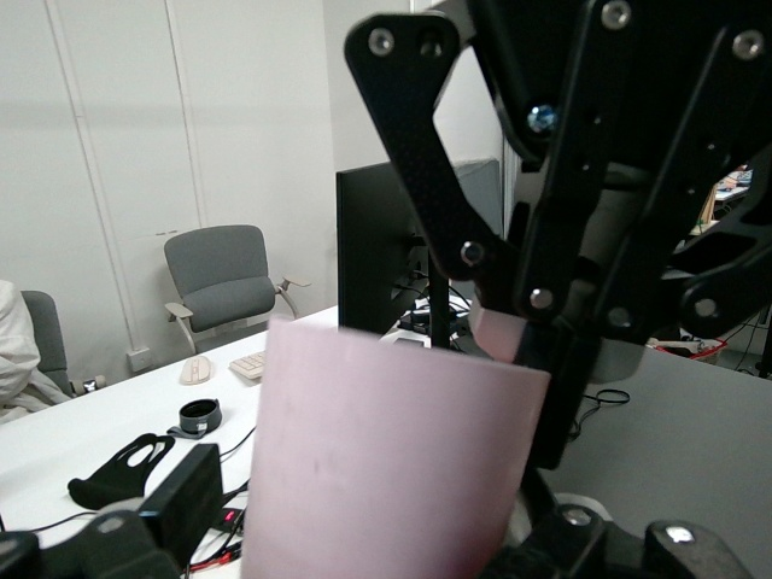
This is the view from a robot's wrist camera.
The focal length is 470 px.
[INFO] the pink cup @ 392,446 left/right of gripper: Right.
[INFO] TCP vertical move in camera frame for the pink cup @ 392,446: Up.
